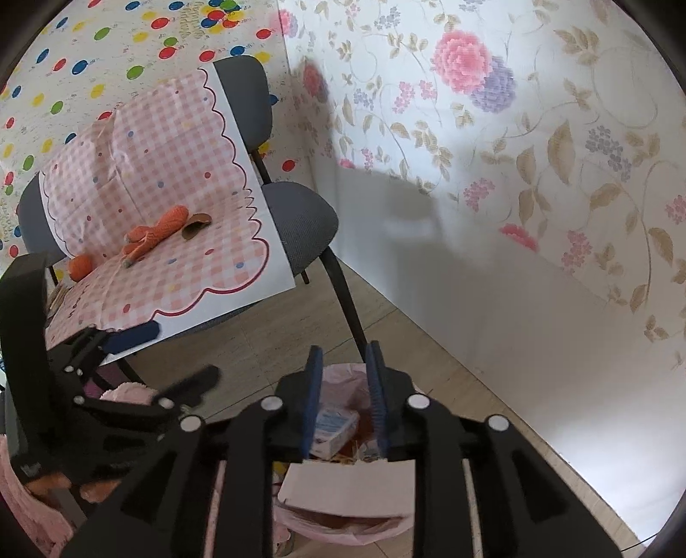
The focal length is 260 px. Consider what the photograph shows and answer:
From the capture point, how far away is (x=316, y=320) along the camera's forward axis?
0.838 m

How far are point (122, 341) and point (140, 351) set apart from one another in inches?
37.22

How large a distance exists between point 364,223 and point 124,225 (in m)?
0.661

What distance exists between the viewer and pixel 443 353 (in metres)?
0.686

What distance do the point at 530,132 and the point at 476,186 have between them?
0.141 m

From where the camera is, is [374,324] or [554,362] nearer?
[554,362]

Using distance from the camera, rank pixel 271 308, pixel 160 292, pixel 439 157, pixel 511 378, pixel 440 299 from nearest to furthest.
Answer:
pixel 160 292
pixel 439 157
pixel 511 378
pixel 440 299
pixel 271 308

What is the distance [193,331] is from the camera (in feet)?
0.916

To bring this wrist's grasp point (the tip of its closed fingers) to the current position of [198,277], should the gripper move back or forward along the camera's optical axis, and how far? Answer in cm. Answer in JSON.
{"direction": "forward", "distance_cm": 16.4}

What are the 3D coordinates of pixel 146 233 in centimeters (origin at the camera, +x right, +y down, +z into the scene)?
(-36.2, -10.3, 38.4)

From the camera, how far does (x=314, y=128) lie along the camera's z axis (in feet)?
2.327

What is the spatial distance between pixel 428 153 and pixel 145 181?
0.607m

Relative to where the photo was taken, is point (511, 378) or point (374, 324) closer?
point (511, 378)

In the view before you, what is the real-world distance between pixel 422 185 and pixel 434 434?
0.502 meters

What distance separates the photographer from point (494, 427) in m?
0.062

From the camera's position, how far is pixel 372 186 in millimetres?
626

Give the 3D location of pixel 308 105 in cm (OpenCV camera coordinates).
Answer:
(-10.3, -56.4, 66.4)

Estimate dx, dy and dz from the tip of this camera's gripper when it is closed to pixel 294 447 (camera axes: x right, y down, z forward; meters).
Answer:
(-0.014, 0.008, -0.065)

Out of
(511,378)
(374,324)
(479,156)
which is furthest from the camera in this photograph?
(374,324)

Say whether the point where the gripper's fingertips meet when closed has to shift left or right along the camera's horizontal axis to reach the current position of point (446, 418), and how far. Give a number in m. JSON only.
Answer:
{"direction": "right", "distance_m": 0.031}

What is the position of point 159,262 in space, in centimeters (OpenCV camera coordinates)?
(-29.4, -4.3, 34.9)

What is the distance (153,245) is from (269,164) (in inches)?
21.50

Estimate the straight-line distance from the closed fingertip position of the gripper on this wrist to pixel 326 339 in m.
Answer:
0.662

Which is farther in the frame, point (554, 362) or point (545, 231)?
point (554, 362)

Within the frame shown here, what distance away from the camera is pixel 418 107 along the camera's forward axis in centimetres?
37.6

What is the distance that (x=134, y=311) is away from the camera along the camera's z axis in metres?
0.266

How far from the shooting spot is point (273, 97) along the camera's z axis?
67.6 cm
